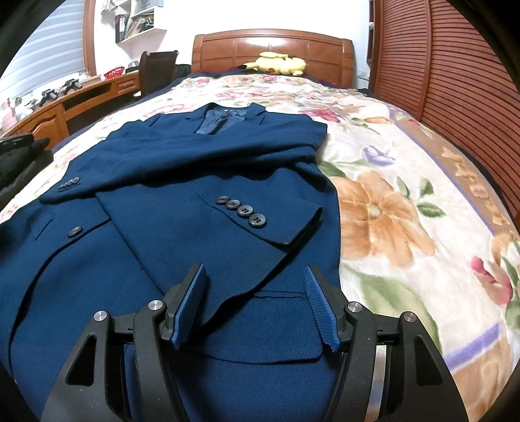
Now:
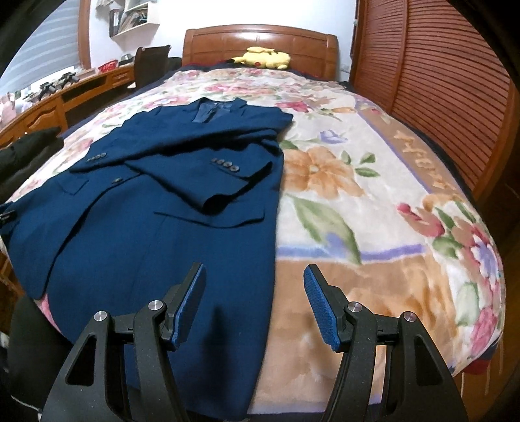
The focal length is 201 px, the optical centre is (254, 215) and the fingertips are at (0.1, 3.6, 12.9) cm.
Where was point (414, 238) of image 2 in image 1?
[493, 314]
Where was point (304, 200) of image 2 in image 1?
[374, 278]
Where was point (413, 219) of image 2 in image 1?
[489, 283]
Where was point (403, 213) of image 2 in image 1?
[478, 274]
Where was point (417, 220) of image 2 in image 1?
[492, 283]
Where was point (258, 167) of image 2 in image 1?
[302, 221]
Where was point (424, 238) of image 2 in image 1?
[500, 311]
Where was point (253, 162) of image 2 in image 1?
[289, 207]
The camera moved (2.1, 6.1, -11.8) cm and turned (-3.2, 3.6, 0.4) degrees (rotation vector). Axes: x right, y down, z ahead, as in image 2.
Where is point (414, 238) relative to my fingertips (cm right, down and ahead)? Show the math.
Same point in image 1: (493, 314)
Lens distortion: too large to triangulate
Depth by eye ≈ 19.8 cm
Right of the camera ≈ 20.8 cm
Down from the camera ≈ 3.0 cm
Offset = (right, down, depth) - fingertips = (20.8, 3.0, 19.8) - (0.1, 3.6, 12.9) = (20.7, -0.6, 6.9) cm
Between the fingers? no
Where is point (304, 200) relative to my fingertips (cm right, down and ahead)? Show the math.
Same point in image 1: (374, 278)
Lens distortion: too large to triangulate
Depth by eye ≈ 25.9 cm
Right of the camera ≈ 6.6 cm
Down from the camera ≈ -2.0 cm
Offset = (right, down, depth) - fingertips = (6.6, -2.0, 25.9) - (0.1, 3.6, 12.9) = (6.5, -5.6, 13.0) cm
Between the fingers? no
